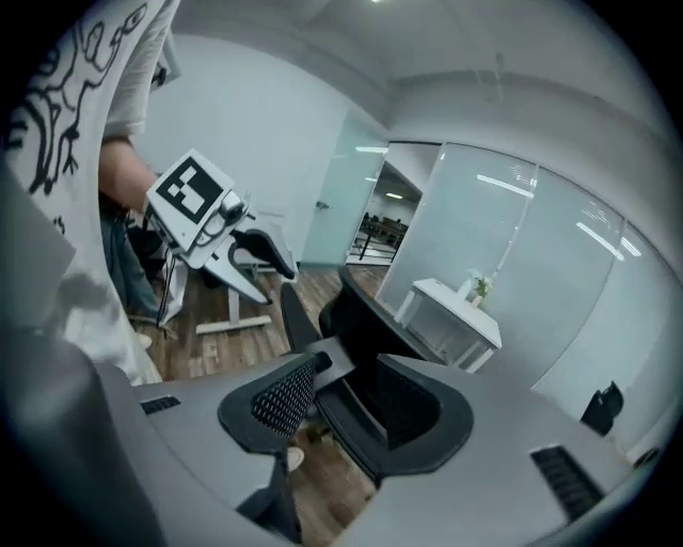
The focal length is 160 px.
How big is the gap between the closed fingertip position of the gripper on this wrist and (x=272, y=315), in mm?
1387

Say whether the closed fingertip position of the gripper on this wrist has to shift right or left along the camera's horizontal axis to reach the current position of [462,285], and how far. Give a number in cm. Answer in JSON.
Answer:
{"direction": "right", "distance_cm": 113.9}

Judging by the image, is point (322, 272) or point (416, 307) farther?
point (322, 272)

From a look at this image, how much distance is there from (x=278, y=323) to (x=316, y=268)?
1.319 meters

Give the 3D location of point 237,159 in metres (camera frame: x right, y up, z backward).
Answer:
(-1.006, 1.085, -1.200)

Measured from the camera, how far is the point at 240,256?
1.566m

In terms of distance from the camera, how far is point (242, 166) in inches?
49.64

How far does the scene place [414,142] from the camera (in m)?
1.705

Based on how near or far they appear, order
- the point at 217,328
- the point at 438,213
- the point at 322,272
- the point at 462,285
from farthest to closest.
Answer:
the point at 322,272, the point at 438,213, the point at 462,285, the point at 217,328

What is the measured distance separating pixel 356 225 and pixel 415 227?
39.02 inches

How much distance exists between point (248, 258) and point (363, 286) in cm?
166.1

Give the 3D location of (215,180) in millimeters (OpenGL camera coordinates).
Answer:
(-137, 100, -133)

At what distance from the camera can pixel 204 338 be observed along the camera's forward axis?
866 millimetres

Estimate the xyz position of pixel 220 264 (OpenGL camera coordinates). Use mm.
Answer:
(-143, 9, -163)

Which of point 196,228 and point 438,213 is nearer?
point 196,228

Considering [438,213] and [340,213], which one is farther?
[340,213]

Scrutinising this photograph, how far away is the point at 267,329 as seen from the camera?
1.170 m

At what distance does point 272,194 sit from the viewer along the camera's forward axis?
5.206 feet

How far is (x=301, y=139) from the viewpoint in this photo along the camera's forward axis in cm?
141.8

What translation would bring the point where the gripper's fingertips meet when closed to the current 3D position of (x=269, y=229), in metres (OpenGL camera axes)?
(-0.093, 0.113, -0.100)

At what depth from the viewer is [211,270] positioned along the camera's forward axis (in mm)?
156

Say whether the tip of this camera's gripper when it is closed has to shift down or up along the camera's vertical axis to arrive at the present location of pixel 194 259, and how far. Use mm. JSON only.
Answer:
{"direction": "up", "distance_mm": 68}

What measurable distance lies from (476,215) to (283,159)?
81.82 inches

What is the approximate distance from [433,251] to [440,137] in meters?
1.424

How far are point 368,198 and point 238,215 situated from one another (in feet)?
8.225

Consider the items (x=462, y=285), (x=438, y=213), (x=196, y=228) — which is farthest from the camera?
(x=438, y=213)

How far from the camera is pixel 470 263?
1387mm
